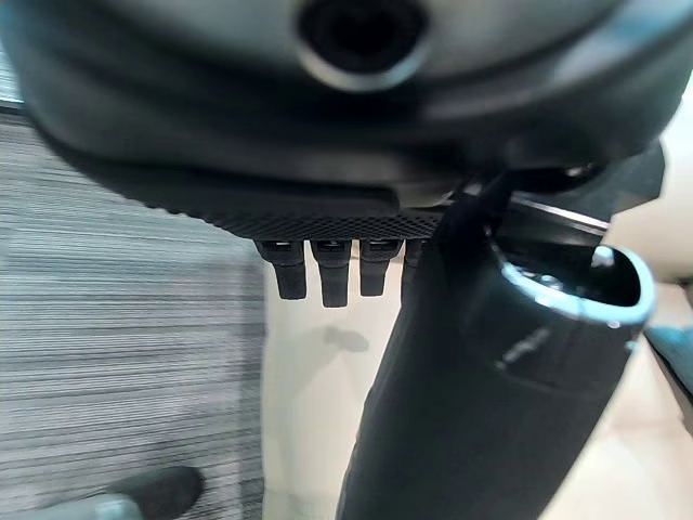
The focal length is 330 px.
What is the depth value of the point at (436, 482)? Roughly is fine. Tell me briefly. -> 74 millimetres or so.
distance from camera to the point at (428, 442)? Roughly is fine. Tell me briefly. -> Roughly 72 millimetres from the viewpoint.
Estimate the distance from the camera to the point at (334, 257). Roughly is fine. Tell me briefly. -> Close to 133 millimetres.
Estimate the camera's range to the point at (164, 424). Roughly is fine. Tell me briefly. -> Estimated at 616 millimetres.
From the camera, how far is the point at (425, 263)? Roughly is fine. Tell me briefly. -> Roughly 72 millimetres from the viewpoint.
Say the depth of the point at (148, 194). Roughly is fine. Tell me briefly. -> Maybe 67 millimetres.
